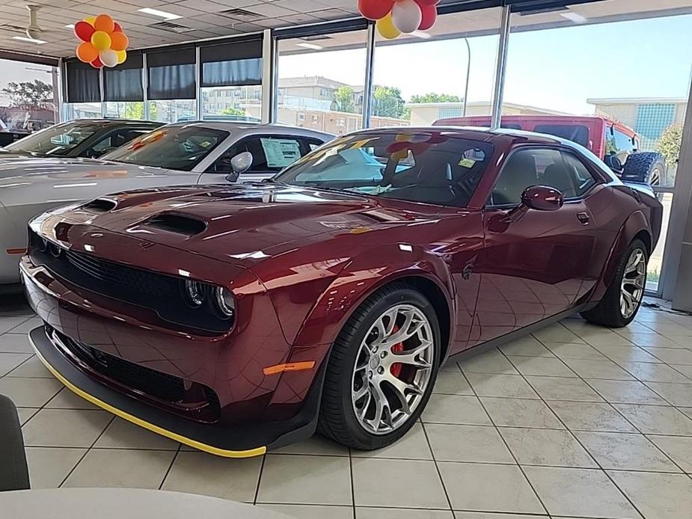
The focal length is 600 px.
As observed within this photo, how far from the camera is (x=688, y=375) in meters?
3.35

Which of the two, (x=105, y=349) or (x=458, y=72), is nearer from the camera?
(x=105, y=349)

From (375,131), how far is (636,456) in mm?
2029

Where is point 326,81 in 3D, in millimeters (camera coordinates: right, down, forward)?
(-289, -2647, 8953)

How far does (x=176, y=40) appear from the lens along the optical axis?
10.6 metres

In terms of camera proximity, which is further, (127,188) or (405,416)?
(127,188)

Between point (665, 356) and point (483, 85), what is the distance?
407 cm

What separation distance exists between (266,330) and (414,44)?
672cm

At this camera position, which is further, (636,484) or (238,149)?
(238,149)

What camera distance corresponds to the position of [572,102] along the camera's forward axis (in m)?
6.06

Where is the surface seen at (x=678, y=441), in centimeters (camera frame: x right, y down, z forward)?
(141, 77, 255)

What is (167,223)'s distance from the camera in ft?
7.13

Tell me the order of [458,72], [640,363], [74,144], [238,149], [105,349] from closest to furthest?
[105,349], [640,363], [238,149], [74,144], [458,72]

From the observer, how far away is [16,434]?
3.46 ft

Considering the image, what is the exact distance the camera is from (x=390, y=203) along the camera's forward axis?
2639 mm

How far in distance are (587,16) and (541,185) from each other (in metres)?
3.91

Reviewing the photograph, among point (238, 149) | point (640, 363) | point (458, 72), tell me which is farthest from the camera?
point (458, 72)

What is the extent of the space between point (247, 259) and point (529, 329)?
1.86 m

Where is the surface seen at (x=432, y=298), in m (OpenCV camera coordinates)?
(0.34, 0.15, 2.41)

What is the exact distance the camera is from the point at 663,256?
5.43 metres

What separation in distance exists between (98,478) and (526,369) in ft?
7.22

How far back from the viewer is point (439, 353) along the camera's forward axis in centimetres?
246

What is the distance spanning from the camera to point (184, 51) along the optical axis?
10883 millimetres
